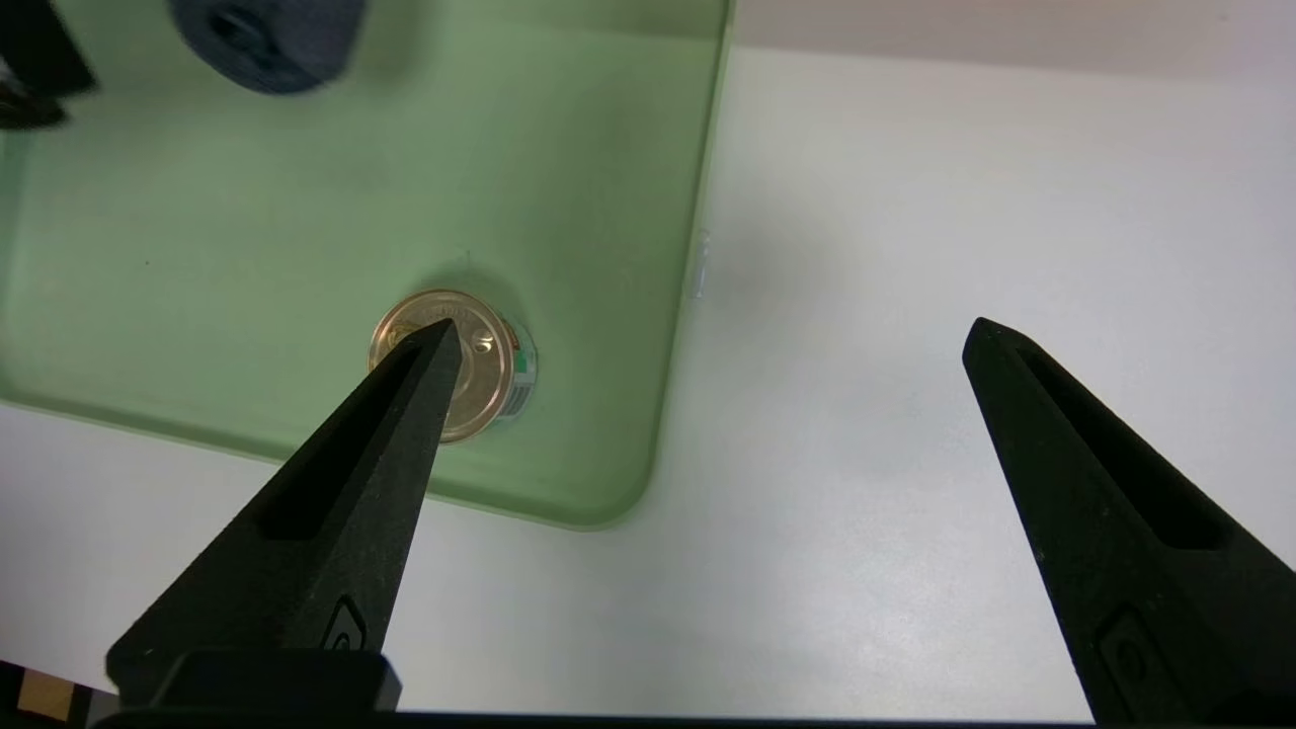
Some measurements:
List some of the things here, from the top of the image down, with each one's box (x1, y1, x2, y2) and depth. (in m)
1. green tray: [0, 0, 729, 529], 0.339 m
2. metal tin can: [369, 290, 538, 443], 0.272 m

